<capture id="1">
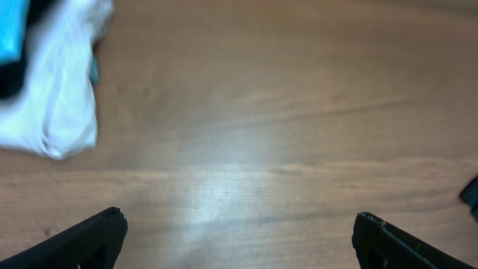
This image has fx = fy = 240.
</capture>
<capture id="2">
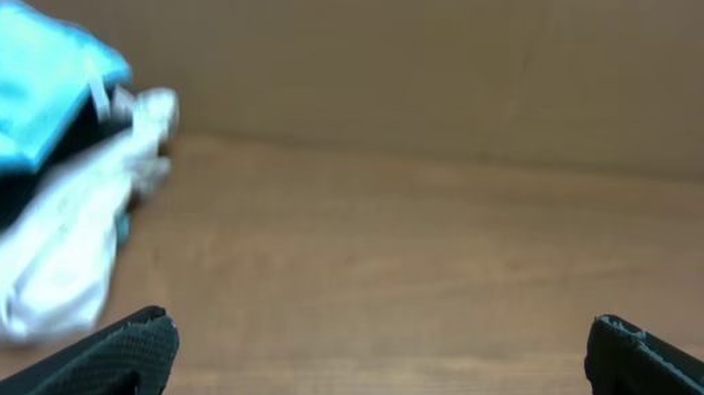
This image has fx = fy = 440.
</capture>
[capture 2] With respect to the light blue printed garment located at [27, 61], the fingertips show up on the right side of the frame.
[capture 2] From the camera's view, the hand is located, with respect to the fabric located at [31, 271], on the right.
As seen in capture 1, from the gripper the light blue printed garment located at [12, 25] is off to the left.
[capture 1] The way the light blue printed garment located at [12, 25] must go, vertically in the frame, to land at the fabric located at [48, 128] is down.
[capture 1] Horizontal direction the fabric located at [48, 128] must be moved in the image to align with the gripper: right.
